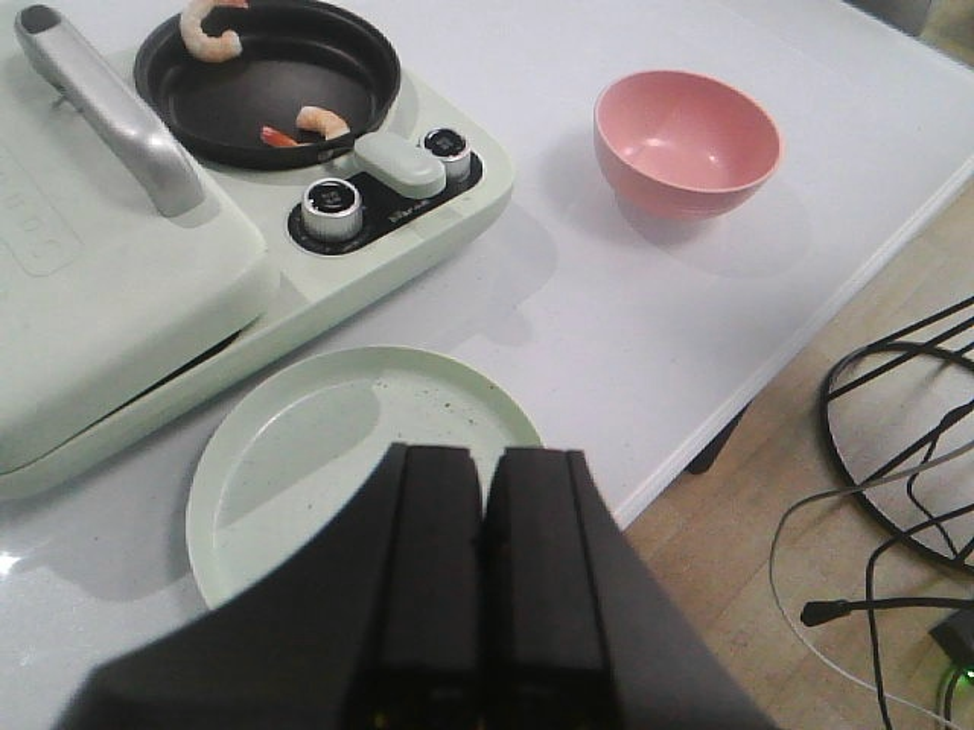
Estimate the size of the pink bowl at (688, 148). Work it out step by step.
Actual span ≈ 13.4 cm
Edge pixels: (595, 144), (781, 144)
Apparent span = 781 - 595 = 186 px
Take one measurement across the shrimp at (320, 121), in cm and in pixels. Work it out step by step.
Actual span ≈ 3.5 cm
Edge pixels: (298, 113), (348, 132)
Apparent span = √((348 - 298)² + (132 - 113)²) = 53 px
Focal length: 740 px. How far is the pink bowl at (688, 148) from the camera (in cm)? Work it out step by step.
Depth = focal length · actual span / apparent span = 740 · 13.4 / 186 = 53.3 cm
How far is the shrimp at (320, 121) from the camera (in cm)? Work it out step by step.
Depth = focal length · actual span / apparent span = 740 · 3.5 / 53 = 48.9 cm
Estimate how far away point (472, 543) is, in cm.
9.0
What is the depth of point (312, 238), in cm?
42.4
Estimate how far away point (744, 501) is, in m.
1.290
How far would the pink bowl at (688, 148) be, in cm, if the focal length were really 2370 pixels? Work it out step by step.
Depth = focal length · actual span / apparent span = 2370 · 13.4 / 186 = 170.7 cm
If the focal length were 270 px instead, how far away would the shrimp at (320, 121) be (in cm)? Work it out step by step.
Depth = focal length · actual span / apparent span = 270 · 3.5 / 53 = 17.8 cm
